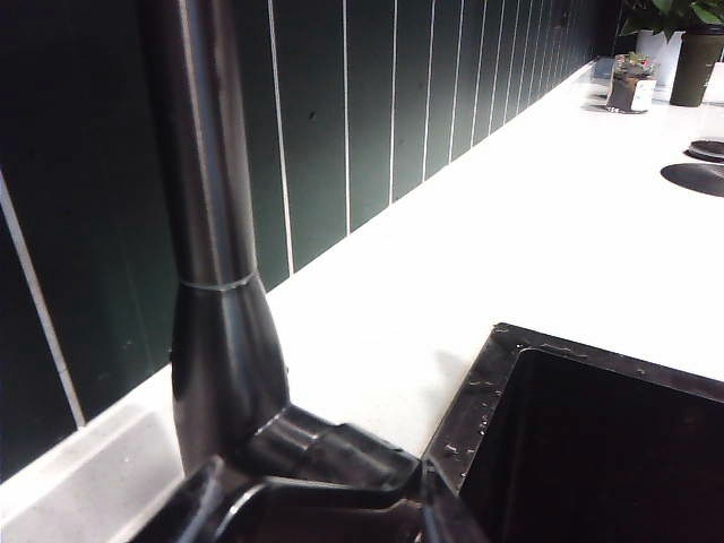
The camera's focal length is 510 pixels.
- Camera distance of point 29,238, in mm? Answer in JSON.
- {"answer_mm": 185}
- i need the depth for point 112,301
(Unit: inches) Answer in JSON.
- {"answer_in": 8.7}
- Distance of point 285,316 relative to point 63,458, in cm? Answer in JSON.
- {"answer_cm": 15.4}
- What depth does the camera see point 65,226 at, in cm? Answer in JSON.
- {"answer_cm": 19.9}
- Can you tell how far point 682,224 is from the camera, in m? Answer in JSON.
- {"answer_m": 0.577}
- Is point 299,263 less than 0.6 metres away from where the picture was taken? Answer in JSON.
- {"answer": true}
